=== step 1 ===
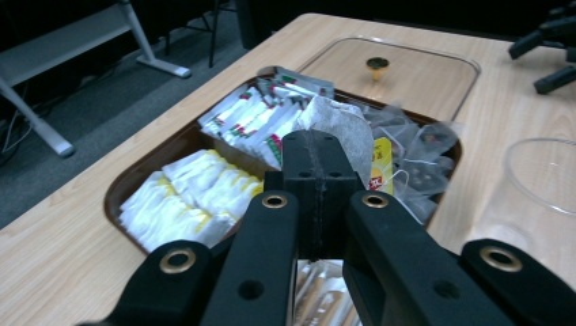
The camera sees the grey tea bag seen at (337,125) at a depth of 16.2 cm.
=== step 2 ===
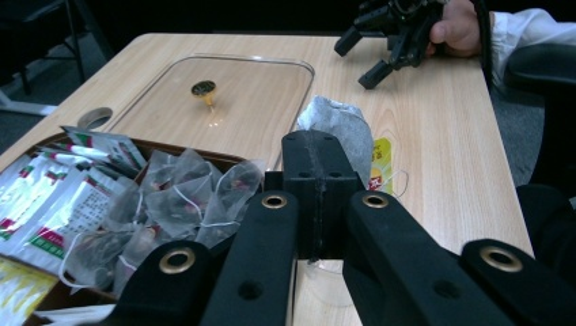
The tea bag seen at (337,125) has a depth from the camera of 16.2 cm.
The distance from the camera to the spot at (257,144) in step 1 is 28.7 cm.
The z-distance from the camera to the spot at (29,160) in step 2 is 28.7 cm.
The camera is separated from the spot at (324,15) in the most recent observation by 74.1 cm.
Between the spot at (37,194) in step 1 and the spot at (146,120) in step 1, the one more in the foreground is the spot at (37,194) in step 1.
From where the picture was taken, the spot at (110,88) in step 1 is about 191.0 cm away.
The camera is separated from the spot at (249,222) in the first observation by 7.0 cm.
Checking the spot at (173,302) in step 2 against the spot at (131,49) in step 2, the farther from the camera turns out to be the spot at (131,49) in step 2.
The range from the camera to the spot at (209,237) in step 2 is 20.8 cm.
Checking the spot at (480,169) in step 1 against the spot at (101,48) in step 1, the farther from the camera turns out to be the spot at (101,48) in step 1.
